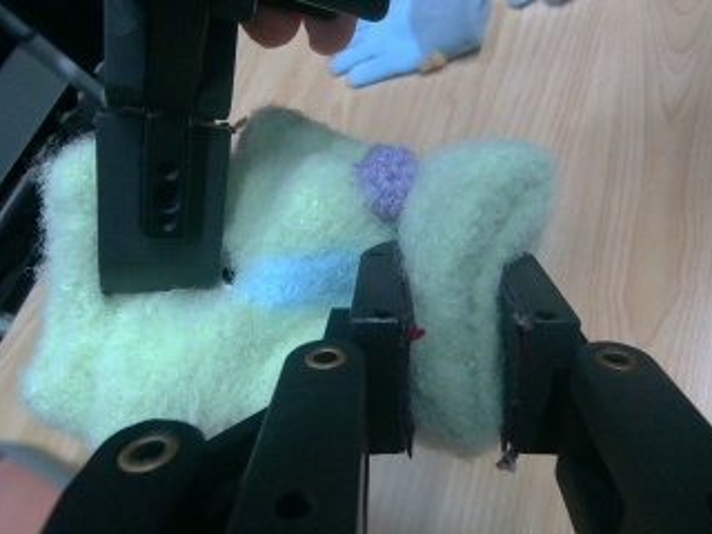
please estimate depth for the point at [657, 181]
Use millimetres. Around 231mm.
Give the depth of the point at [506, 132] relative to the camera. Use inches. That's 11in.
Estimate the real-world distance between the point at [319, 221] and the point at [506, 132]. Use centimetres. That's roughly 22cm.
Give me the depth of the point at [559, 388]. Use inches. The camera is 3in from the point at [559, 388].
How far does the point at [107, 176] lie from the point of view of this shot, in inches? 5in, roughly.
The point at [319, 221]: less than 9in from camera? yes
